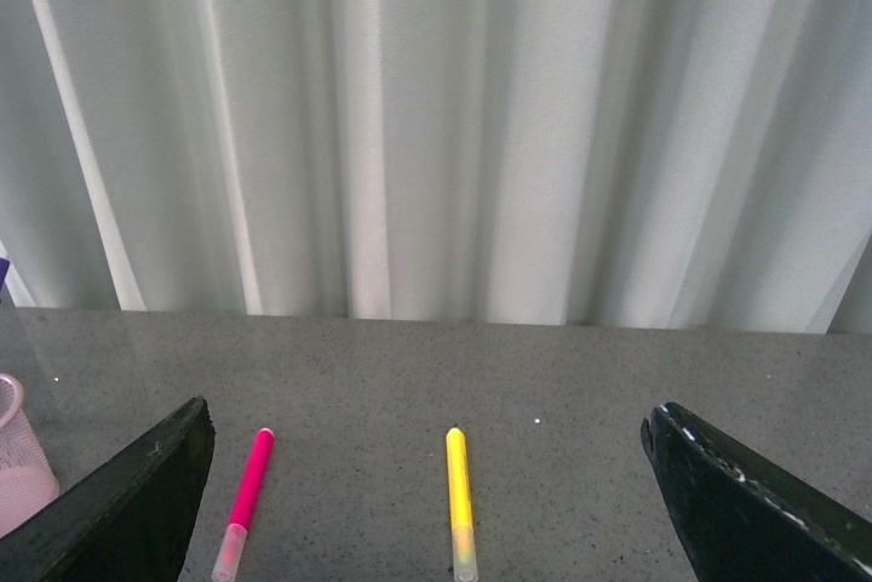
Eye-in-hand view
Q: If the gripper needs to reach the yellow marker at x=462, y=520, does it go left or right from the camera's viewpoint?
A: Right
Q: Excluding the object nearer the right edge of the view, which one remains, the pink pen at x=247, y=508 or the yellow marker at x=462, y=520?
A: The pink pen
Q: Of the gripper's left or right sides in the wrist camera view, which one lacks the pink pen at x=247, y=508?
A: Right
